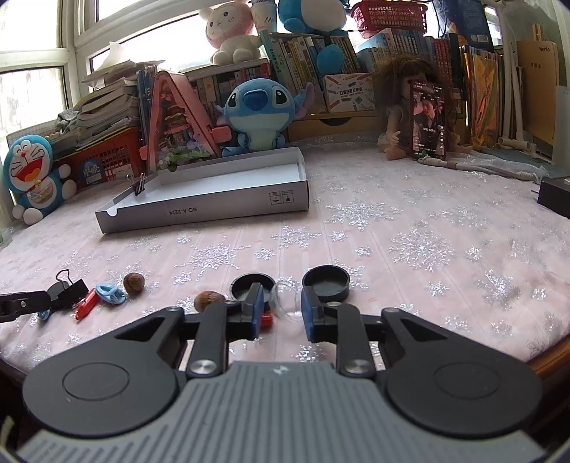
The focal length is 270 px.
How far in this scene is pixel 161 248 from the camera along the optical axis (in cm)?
27.1

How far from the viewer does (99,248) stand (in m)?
0.293

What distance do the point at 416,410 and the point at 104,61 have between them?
876 mm

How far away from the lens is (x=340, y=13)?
549 mm

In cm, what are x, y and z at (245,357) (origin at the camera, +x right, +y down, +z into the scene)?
(-2.2, 7.6, 14.1)

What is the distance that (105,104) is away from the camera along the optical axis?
0.534 metres

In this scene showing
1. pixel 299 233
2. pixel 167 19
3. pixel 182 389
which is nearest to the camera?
pixel 182 389

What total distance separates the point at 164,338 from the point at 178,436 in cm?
3.7

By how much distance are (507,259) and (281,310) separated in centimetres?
20.0

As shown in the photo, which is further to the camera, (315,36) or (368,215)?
(315,36)

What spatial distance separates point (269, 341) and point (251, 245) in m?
0.119

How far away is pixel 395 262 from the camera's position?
0.203 metres

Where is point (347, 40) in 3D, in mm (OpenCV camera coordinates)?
(171, -493, 561)

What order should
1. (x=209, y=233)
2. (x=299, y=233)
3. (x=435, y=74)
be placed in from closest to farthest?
(x=299, y=233), (x=209, y=233), (x=435, y=74)

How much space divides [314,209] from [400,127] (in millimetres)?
349

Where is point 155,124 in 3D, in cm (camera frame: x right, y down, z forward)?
(-27.4, -22.3, 49.8)

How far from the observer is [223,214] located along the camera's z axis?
12.27 inches

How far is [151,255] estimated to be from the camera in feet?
0.855

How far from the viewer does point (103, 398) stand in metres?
0.038

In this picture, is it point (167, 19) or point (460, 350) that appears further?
point (167, 19)

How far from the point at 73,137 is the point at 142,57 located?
386 mm

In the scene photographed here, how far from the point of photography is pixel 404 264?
197mm

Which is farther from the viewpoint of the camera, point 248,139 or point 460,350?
point 248,139
